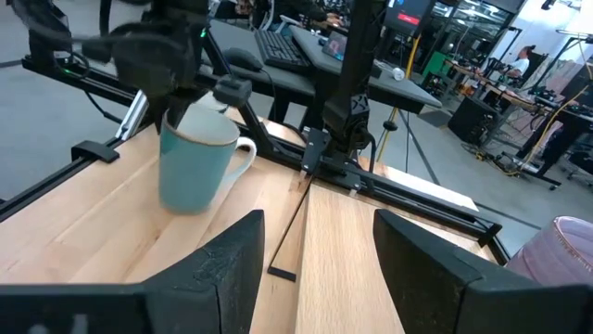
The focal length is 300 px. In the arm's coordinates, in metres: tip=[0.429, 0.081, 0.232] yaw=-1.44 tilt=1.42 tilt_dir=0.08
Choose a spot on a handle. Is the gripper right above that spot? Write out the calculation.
Handle: pixel (246, 165)
Where the gripper would land: below the image
Gap right in the image ~ -0.031 m
Gap up in the image ~ 0.384 m
Image right, in the arm's axes = (cos(yaw), sin(yaw)) = (cos(-1.44), sin(-1.44)) = (0.130, -0.991)
Image up, in the arm's axes = (-sin(yaw), cos(yaw)) = (0.991, 0.130)
Move = gap right * image right + gap up * image up = -0.031 * (0.130, -0.991) + 0.384 * (0.991, 0.130) = (0.377, 0.081) m
Goal = tip + move = (0.429, 0.081) + (0.377, 0.081) = (0.806, 0.162) m
Distance to move = sqrt(0.377**2 + 0.081**2) = 0.386 m
Lined up (within 0.02 m)? 0.386 >= 0.02, so no
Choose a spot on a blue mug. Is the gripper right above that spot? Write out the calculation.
Blue mug: pixel (198, 124)
Where the gripper would land: below the image
Gap right in the image ~ -0.106 m
Gap up in the image ~ 0.291 m
Image right, in the arm's axes = (cos(yaw), sin(yaw)) = (cos(-1.44), sin(-1.44)) = (0.130, -0.991)
Image up, in the arm's axes = (-sin(yaw), cos(yaw)) = (0.991, 0.130)
Move = gap right * image right + gap up * image up = -0.106 * (0.130, -0.991) + 0.291 * (0.991, 0.130) = (0.275, 0.143) m
Goal = tip + move = (0.429, 0.081) + (0.275, 0.143) = (0.704, 0.224) m
Distance to move = sqrt(0.275**2 + 0.143**2) = 0.310 m
Lined up (within 0.02 m)? 0.310 >= 0.02, so no
